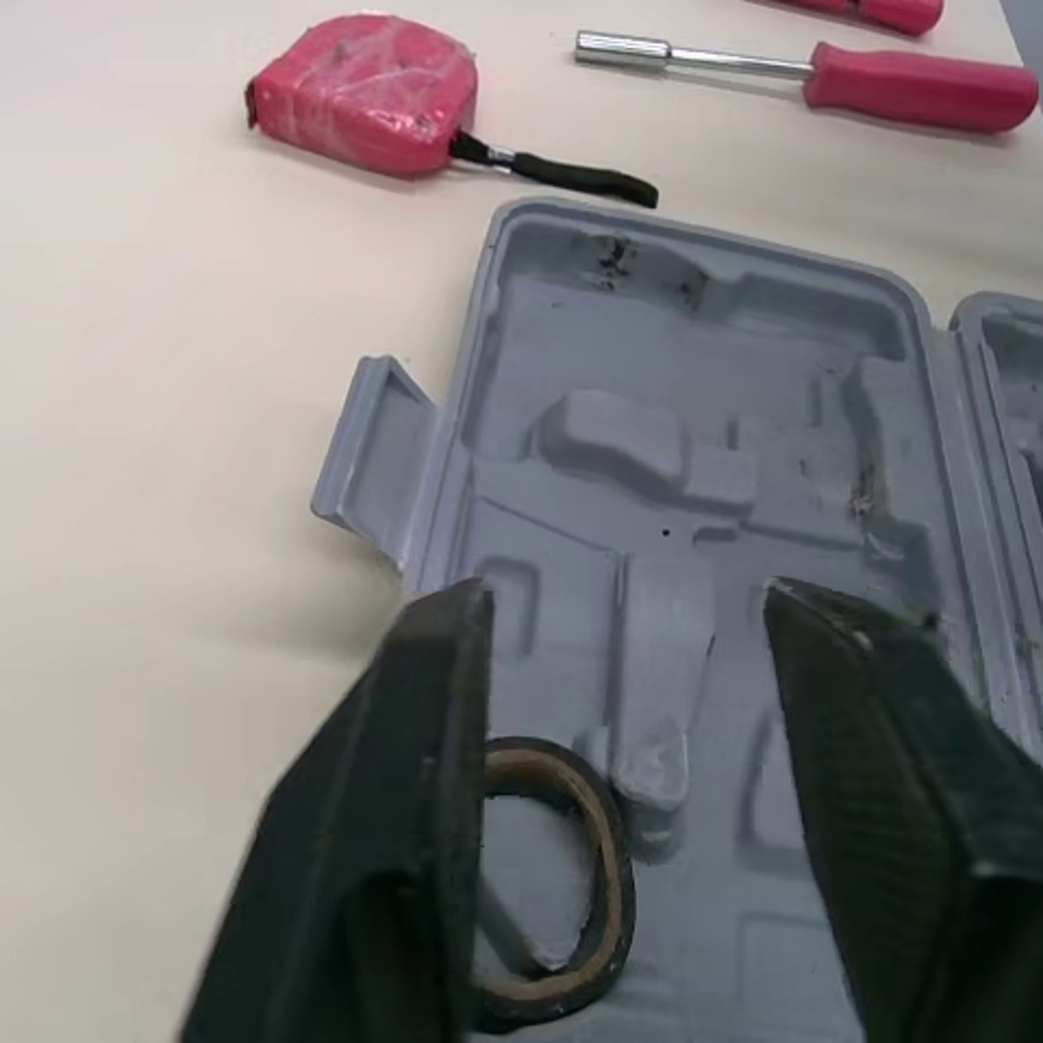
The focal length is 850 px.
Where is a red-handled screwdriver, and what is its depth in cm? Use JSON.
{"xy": [894, 85], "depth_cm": 31.4}
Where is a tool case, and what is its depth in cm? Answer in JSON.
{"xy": [715, 483], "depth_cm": 19.5}
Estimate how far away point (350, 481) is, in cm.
15.4
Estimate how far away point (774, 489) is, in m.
0.206
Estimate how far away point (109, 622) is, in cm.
17.6
